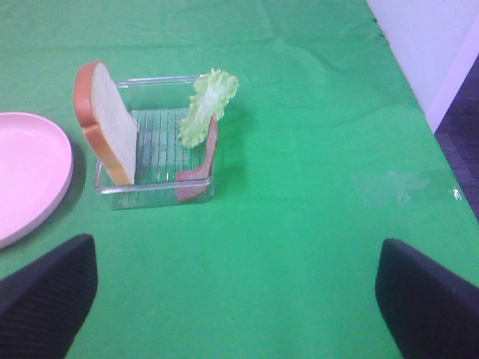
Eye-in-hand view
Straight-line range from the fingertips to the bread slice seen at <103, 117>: 33.4 centimeters.
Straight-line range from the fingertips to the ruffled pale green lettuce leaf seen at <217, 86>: 39.2 centimeters.
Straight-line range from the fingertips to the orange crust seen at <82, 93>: 32.1 centimeters.
